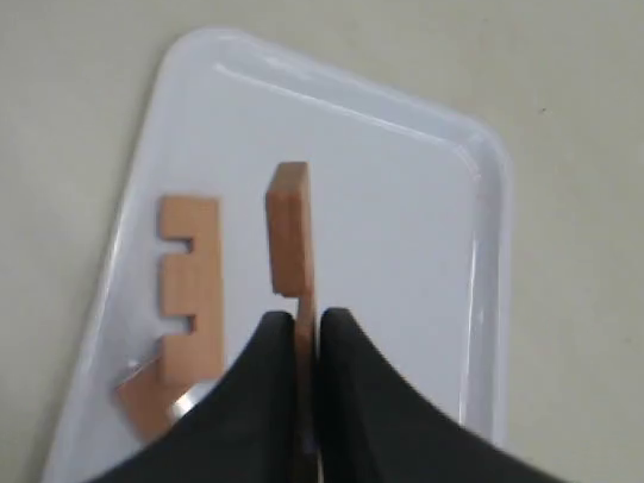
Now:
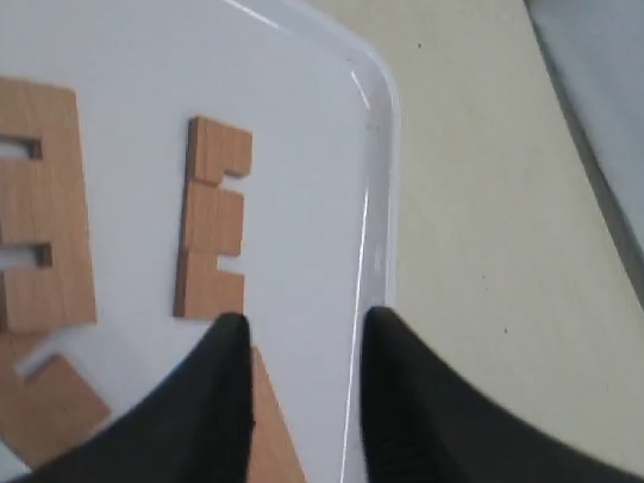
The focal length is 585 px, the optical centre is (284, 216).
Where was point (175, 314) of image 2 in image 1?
hidden
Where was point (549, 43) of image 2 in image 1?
out of view
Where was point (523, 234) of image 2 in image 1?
out of view
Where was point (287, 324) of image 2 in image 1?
hidden
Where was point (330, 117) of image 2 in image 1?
[441, 195]
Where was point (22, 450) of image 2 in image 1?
hidden
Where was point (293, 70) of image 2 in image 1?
[403, 158]
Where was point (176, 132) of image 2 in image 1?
hidden
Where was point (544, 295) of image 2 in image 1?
out of view
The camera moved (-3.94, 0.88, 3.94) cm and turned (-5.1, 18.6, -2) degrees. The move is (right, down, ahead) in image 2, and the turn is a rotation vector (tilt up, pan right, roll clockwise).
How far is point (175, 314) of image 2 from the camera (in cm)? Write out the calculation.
Match in image 1: hidden, so can't triangulate
Depth by eye ≈ 20.0 cm
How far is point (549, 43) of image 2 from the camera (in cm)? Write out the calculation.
Match in image 1: out of view, so can't triangulate
Depth by eye ≈ 42.4 cm
